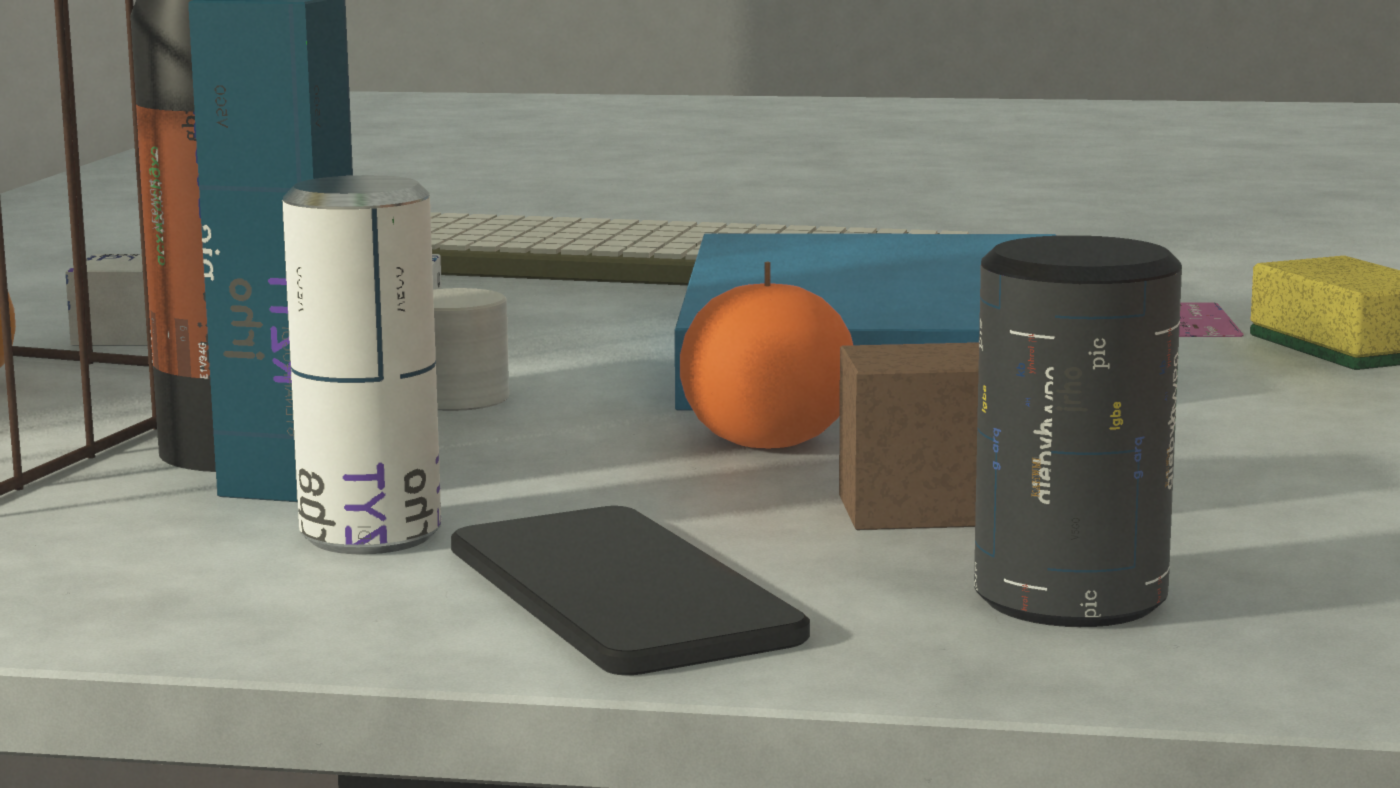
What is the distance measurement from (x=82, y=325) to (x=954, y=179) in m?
0.898

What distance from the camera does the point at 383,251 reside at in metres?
0.836

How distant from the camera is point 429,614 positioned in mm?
798

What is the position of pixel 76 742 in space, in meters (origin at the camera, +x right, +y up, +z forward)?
(-0.200, -0.112, 0.751)

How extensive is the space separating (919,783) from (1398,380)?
505 millimetres

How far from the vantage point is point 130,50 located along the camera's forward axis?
100.6cm

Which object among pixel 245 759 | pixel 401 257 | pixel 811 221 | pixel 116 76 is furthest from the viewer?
pixel 116 76

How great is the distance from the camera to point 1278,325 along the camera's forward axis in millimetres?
1193

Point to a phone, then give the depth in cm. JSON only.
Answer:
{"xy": [628, 590], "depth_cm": 79.6}

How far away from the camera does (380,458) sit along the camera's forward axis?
33.58 inches

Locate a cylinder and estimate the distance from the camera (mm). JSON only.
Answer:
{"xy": [470, 348], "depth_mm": 1068}

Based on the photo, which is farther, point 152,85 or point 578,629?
point 152,85

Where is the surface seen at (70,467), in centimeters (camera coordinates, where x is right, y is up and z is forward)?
(-26.4, -3.1, 98.5)

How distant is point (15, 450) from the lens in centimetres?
94.7

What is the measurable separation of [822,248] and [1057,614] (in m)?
0.506

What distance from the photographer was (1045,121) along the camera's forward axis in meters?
2.082

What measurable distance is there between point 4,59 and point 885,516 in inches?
41.54

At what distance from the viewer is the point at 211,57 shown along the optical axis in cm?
89.5
